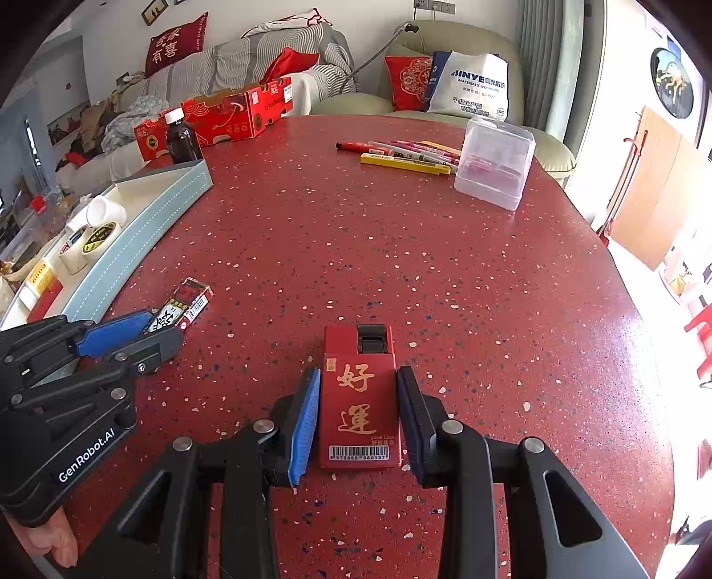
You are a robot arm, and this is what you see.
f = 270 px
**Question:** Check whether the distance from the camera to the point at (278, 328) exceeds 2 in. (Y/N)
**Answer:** Y

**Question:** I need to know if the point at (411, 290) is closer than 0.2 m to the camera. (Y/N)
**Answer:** Y

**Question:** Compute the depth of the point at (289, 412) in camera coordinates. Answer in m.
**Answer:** 0.085 m

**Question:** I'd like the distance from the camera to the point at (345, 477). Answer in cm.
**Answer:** 9.9 cm

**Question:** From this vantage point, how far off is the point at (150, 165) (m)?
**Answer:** 0.376 m

